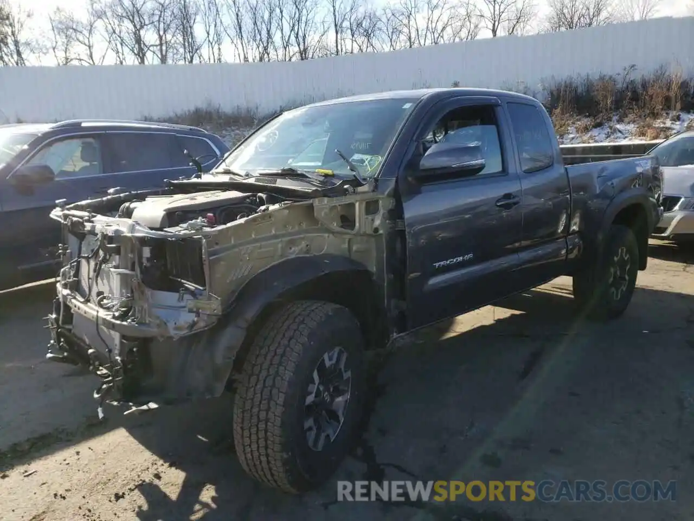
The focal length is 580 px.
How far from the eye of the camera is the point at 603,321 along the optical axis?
17.1ft

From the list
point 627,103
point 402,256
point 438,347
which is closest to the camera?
point 402,256

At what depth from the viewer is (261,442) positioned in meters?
2.55

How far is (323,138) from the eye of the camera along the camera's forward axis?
147 inches

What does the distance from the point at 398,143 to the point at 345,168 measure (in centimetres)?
35

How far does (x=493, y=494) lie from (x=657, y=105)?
1684 centimetres

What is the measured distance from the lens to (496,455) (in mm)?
3123

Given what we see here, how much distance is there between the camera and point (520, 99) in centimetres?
451

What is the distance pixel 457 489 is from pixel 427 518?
0.93ft

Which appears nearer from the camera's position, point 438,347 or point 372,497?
point 372,497

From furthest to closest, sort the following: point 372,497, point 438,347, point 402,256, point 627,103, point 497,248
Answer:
point 627,103 > point 438,347 > point 497,248 > point 402,256 > point 372,497

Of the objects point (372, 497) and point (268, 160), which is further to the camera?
point (268, 160)

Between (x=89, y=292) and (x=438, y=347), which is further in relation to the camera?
(x=438, y=347)

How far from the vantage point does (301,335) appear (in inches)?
104

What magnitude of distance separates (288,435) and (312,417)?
25cm

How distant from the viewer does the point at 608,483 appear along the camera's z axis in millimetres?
2889

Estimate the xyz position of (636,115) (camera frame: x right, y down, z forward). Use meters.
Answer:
(8.38, -4.18, 16.70)

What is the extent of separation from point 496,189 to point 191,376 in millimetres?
2409

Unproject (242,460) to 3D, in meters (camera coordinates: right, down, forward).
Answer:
(-0.48, 0.91, 2.62)

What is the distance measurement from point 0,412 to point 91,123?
11.8 feet

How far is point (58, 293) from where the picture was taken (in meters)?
3.15

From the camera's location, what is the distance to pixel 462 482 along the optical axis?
290 cm

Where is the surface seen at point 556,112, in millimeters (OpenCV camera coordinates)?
(6364, -4503, 17516)
